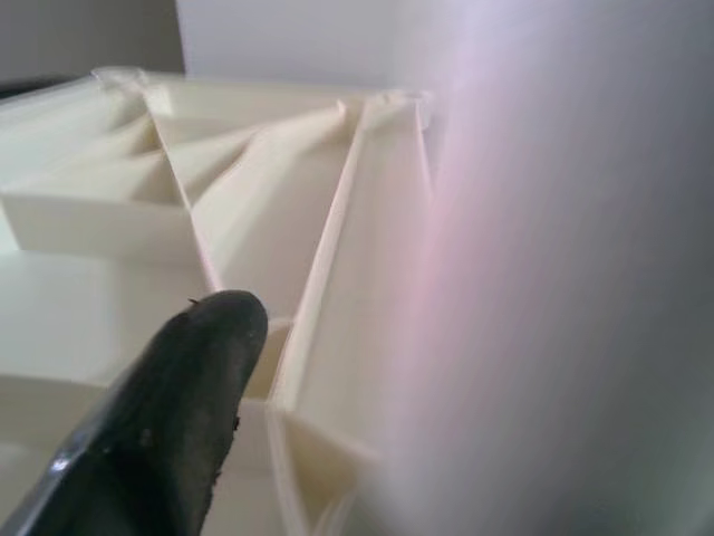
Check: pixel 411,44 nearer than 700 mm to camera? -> yes
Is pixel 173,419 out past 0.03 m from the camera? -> yes
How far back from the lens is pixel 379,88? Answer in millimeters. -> 451 mm
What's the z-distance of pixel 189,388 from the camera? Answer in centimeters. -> 6.6 cm
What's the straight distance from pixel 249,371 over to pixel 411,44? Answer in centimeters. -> 42.1 cm
